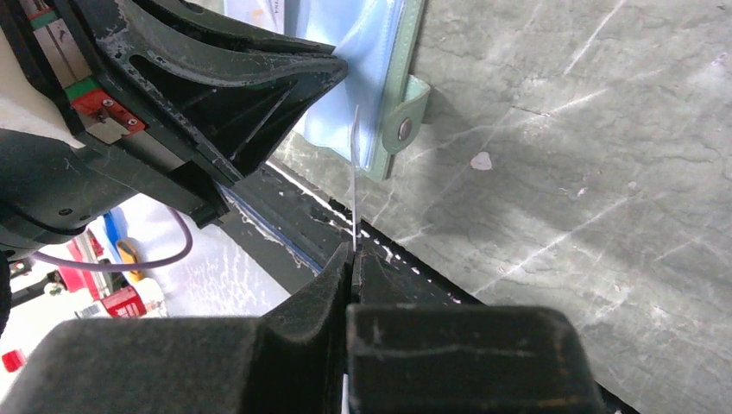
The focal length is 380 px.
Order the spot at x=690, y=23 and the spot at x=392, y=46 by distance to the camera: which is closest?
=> Closer: the spot at x=690, y=23
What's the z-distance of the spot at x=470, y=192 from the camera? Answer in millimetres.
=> Close to 182 mm.
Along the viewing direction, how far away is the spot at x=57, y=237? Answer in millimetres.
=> The spot at x=57, y=237 sits about 135 mm away.
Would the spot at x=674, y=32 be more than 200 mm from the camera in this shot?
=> Nope.
